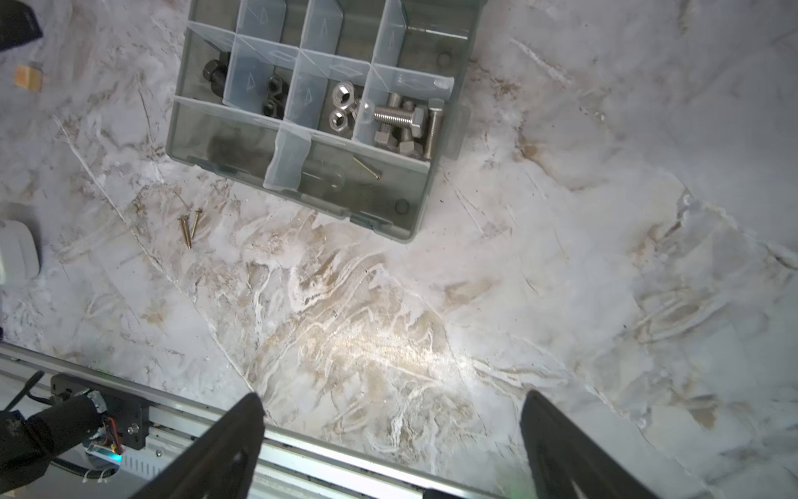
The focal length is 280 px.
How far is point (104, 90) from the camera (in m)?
0.399
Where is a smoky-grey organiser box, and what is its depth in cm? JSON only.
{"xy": [392, 45], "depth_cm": 26.4}
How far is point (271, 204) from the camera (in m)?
0.340
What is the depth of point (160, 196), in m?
0.383
